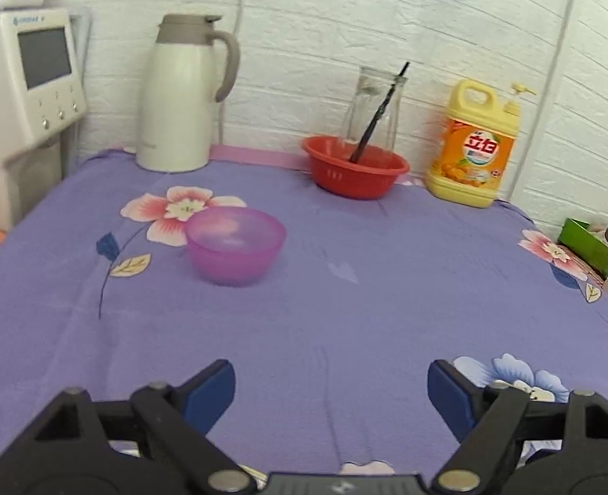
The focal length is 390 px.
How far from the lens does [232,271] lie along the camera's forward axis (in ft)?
1.145

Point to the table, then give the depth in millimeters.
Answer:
[387,290], 405 millimeters

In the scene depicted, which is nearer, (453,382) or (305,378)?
(453,382)

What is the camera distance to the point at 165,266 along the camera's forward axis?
1.228ft

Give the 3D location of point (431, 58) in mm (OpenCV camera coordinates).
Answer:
(235, -370, 668)

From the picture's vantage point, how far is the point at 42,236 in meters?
0.379

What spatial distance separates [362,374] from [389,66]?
594mm

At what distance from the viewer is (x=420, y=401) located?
27.7 cm

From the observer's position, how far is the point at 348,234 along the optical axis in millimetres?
502

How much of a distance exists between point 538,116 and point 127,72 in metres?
0.858

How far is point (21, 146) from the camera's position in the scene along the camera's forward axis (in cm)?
44.8

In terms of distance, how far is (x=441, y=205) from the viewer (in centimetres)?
66.3

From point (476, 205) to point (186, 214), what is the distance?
1.728ft

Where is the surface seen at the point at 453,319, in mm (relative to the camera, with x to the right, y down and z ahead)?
(152, 73, 377)

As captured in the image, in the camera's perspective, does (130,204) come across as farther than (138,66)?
No

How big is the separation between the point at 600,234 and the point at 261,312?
3.038 feet

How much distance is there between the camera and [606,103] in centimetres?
71.3

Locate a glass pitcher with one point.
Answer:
(379, 100)

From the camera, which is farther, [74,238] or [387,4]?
[387,4]
